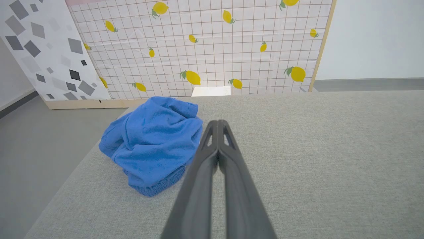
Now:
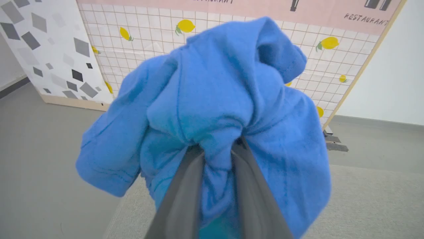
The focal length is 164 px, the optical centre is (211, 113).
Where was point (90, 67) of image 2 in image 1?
[85, 64]
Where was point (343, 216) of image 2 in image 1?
[304, 115]
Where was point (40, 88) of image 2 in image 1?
[44, 95]
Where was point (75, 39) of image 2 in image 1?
[68, 39]
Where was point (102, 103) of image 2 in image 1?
[99, 100]
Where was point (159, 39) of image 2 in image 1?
[139, 26]
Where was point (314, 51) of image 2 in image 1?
[278, 10]
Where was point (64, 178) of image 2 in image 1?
[66, 164]
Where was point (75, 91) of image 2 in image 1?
[74, 92]
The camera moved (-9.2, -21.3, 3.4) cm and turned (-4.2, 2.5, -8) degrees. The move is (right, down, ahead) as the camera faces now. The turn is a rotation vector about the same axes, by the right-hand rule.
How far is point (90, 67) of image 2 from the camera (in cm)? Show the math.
Match in image 1: (85, 64)
Lens distortion: small
Corrected for the turn = (85, 64) rotated by (4.2, -2.5, 8) degrees = (79, 30)
Disparity in y = 30 - 67 = -37 px
Pixels from centre = 30 - 113 = -83 px
Depth = (focal length * move down - pixels from centre * move ahead) / disparity = (164 * (-21.3) - (-83) * 3.4) / (-37) = (-3493.2 - (-282.2)) / (-37) = -3211 / (-37) = 86.8 cm
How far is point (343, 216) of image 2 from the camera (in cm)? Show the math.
Match in image 1: (304, 115)
Lens distortion: too large to triangulate
Estimated depth ≈ 33.1 cm
